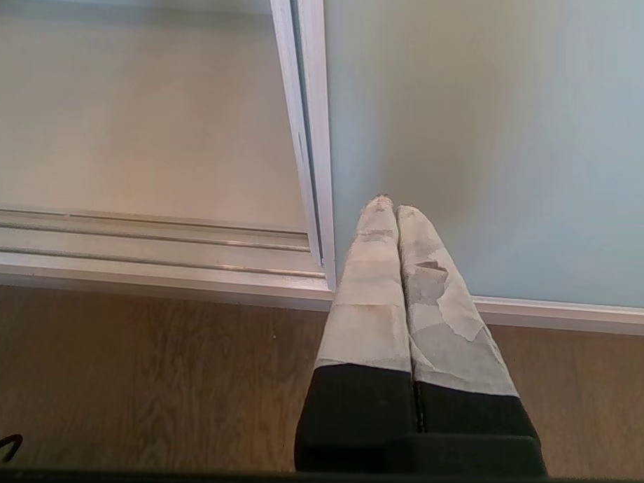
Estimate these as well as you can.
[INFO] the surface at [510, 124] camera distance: 32.4 centimetres
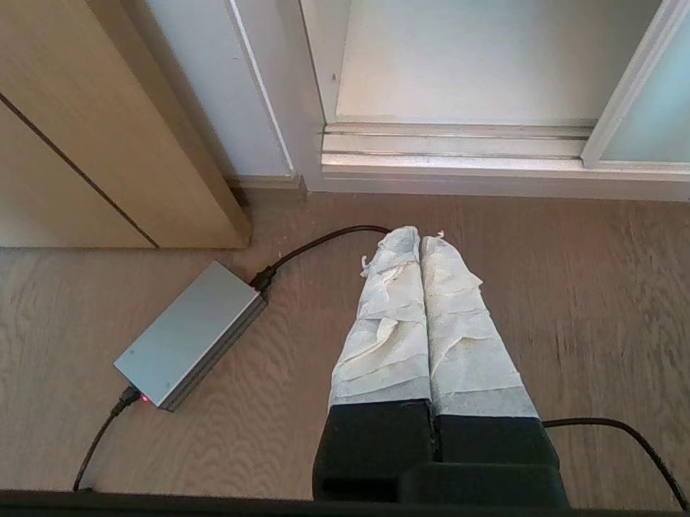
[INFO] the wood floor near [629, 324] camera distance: 70.3 centimetres
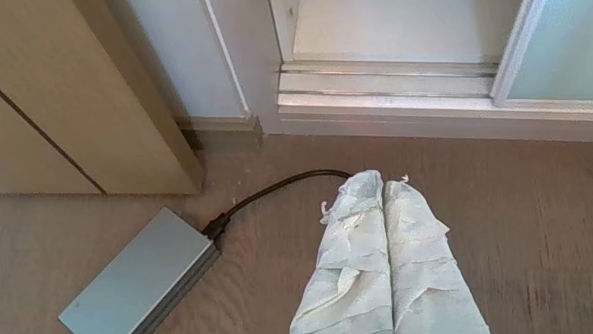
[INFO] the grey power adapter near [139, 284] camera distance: 69.6 centimetres
